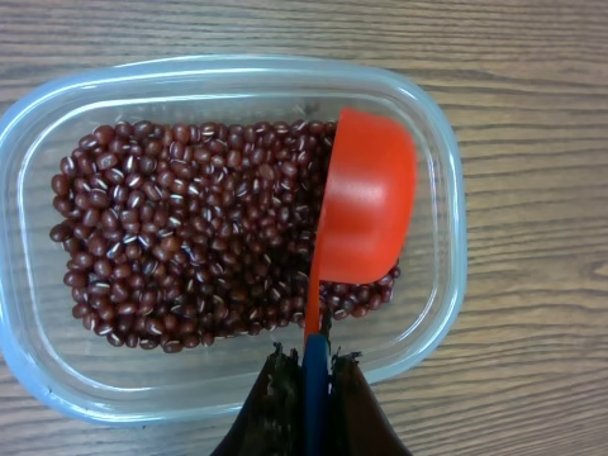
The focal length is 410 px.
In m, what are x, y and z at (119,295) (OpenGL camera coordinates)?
(-0.071, -0.026, -0.163)

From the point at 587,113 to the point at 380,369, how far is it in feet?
0.705

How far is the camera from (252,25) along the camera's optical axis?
0.206m

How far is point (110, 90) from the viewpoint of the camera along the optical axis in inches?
5.07

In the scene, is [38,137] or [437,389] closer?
[38,137]

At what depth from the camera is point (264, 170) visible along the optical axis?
181 millimetres

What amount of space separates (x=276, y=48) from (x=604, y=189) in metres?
0.221

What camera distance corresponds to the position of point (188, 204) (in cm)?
17.1

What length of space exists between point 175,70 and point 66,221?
0.237ft

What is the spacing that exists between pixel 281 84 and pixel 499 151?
0.149m

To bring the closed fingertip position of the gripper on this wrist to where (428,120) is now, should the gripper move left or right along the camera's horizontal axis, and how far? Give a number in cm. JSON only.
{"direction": "right", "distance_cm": 4.1}

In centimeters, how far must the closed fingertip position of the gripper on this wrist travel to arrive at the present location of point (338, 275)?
5.2

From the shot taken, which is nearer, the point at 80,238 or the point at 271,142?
the point at 80,238

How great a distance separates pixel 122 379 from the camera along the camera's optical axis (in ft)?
0.673

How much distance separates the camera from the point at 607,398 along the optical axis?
263 mm

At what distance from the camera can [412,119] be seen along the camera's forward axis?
0.155 m

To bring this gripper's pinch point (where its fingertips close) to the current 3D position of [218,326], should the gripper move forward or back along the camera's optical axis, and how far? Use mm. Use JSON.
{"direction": "forward", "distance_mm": 82}

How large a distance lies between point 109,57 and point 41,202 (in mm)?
73

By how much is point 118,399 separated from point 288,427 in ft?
0.323

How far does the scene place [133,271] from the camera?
0.545 feet

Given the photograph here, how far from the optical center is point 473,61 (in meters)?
0.229

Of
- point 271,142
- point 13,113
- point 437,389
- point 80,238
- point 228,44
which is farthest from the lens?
point 437,389

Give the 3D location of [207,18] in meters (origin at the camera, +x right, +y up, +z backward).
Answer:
(-0.047, 0.102, -0.201)

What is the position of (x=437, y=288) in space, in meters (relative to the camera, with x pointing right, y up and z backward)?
(0.053, -0.024, -0.160)

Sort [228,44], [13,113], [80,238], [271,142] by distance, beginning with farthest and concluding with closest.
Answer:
[228,44] > [271,142] > [80,238] > [13,113]

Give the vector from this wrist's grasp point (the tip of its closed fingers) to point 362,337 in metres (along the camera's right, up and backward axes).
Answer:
(0.028, -0.026, -0.132)

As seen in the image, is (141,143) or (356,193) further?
(141,143)
